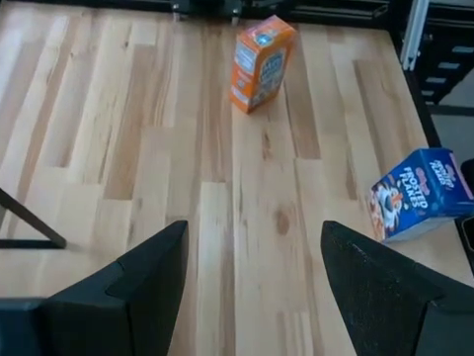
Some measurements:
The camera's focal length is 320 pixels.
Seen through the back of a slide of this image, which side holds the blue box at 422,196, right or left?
left
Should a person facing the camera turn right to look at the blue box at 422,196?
no
